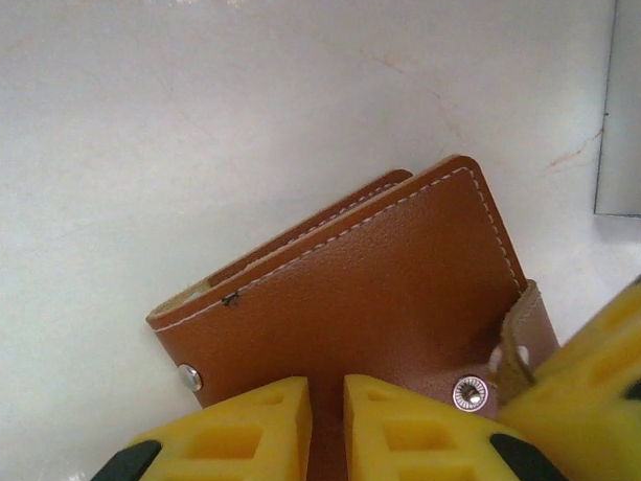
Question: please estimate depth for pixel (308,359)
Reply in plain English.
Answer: Along the camera's viewing axis, pixel (308,359) is 8.9 centimeters out.

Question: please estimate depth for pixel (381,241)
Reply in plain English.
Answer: Along the camera's viewing axis, pixel (381,241) is 9.0 centimeters out.

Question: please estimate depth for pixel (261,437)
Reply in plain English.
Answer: Along the camera's viewing axis, pixel (261,437) is 6.5 centimeters out.

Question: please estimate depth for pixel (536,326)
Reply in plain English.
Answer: Along the camera's viewing axis, pixel (536,326) is 10.1 centimeters out.

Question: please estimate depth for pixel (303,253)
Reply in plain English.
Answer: Along the camera's viewing axis, pixel (303,253) is 8.6 centimeters out.

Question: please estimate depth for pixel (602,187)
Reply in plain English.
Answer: Along the camera's viewing axis, pixel (602,187) is 13.3 centimeters out.

